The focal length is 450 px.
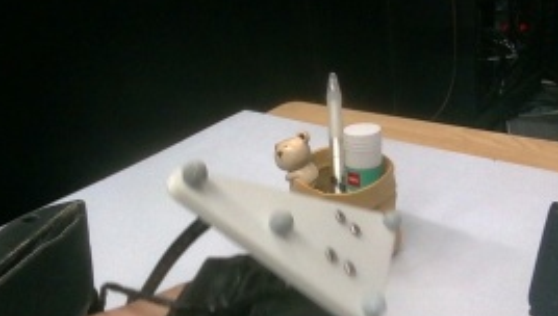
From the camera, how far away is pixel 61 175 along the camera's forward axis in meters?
1.062

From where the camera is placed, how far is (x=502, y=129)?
5.947ft

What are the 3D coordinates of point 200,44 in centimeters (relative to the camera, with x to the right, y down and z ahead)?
(-21.8, -31.3, 127.8)

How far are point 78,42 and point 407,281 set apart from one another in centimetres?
98.2

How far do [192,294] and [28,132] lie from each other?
1.016 meters

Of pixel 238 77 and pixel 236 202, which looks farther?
pixel 238 77

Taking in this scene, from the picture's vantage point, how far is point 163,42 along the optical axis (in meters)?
1.194

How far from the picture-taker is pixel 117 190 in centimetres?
55.8

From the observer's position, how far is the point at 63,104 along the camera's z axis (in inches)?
41.18

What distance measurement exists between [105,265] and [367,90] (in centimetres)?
142.5

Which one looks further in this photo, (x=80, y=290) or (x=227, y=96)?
(x=227, y=96)

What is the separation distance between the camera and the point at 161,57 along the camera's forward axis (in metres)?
1.195

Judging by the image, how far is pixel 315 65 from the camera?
1672 mm

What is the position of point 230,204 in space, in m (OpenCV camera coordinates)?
(-0.013, 0.013, 0.123)

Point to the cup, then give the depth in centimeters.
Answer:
(350, 194), 29.8 centimeters

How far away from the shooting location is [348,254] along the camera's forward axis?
137 mm

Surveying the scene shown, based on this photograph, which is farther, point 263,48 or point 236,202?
point 263,48

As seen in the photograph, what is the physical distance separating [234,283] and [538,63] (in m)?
2.166
